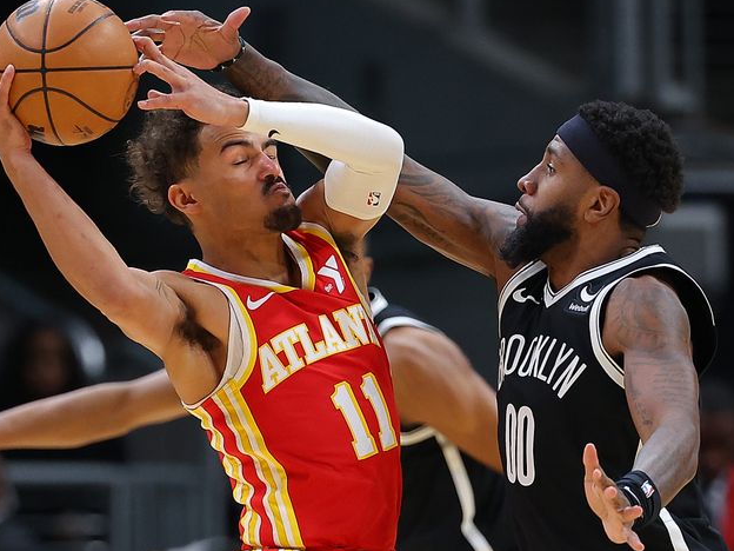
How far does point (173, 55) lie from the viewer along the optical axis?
10.3m

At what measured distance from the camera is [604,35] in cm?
2106

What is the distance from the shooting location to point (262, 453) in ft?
31.4

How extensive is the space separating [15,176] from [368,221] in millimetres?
1691

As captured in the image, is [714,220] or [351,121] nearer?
[351,121]

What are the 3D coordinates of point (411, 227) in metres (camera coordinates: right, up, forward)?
(0.14, 0.16, 10.84)

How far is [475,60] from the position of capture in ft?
82.5

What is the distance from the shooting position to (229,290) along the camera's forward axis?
9.66 m

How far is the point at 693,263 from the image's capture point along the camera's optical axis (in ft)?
71.4

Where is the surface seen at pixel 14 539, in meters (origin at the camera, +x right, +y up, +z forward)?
(-1.82, -1.37, 17.13)

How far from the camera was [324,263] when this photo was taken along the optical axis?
10.1 m

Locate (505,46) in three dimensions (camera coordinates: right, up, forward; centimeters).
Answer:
(108, 178, 2578)

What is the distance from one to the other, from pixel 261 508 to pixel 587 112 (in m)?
1.51

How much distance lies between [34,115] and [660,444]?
1.98 metres

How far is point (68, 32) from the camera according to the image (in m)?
9.15

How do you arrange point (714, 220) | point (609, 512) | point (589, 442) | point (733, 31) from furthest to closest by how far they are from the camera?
point (733, 31), point (714, 220), point (589, 442), point (609, 512)

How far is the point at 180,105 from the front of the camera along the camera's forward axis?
8.89 metres

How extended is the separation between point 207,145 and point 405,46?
15.3 m

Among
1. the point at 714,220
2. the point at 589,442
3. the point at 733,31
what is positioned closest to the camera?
the point at 589,442

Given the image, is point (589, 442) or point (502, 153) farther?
point (502, 153)

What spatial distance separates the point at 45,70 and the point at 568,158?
1.67m

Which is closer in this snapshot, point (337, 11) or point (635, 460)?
point (635, 460)

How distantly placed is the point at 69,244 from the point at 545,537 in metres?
1.71
